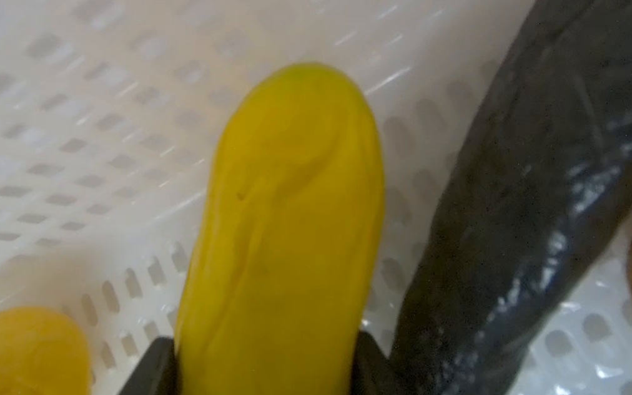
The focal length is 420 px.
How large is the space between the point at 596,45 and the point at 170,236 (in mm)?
119

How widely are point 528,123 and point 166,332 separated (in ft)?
0.39

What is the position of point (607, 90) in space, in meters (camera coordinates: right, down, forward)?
(0.051, -0.019, 0.080)

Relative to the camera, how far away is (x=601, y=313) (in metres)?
0.12

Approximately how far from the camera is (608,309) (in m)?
0.12

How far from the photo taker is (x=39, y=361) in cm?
11.4

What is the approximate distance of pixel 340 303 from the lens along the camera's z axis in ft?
0.27

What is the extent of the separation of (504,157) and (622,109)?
2.0 cm

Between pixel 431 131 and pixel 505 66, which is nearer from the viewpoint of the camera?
pixel 505 66

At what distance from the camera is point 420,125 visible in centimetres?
12.0

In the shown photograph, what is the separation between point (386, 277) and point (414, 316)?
0.03 m

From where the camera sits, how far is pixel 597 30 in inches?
3.16

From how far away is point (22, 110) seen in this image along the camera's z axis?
0.06 meters

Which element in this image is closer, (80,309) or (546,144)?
(546,144)

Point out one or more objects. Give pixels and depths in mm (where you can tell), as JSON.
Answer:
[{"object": "white perforated basket", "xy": [35, 2], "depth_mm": 48}, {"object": "long yellow toy fruit", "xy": [288, 202]}]

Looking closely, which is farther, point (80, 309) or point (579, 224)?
point (80, 309)

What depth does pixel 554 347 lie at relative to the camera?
4.83 inches

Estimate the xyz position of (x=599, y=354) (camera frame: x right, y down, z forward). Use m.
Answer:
(0.068, 0.034, 0.121)
